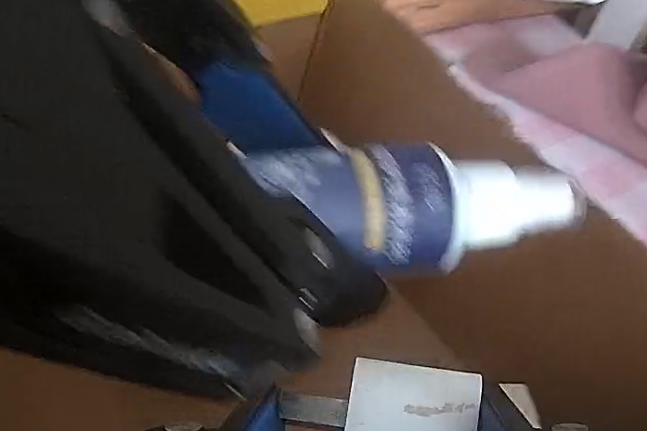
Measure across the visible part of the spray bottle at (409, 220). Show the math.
True size ≈ 3.2 cm
Edges: (408, 272), (411, 143)
Size in the image = √((411 - 408)² + (272 - 143)²) = 129 px
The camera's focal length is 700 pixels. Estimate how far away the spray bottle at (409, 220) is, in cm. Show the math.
Depth = focal length · true size / size in the image = 700 · 3.2 / 129 = 17.4 cm
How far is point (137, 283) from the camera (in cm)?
6.9
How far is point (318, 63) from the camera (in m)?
0.302
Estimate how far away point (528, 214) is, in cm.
19.0
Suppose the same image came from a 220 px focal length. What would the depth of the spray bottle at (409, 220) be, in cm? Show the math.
Depth = focal length · true size / size in the image = 220 · 3.2 / 129 = 5.5 cm
